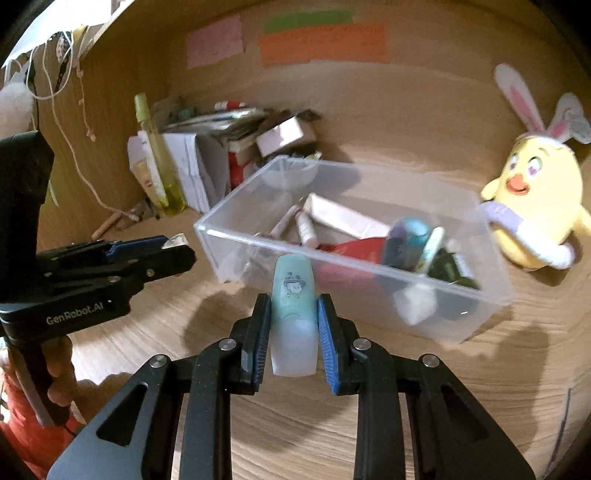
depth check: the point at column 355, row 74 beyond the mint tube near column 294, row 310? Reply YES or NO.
YES
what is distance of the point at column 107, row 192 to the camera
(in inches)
13.5 in
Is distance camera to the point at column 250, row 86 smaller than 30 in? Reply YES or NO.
YES
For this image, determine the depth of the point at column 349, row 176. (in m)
0.262 m
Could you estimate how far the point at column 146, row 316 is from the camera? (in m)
0.207 m
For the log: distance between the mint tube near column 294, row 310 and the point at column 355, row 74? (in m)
0.337 m
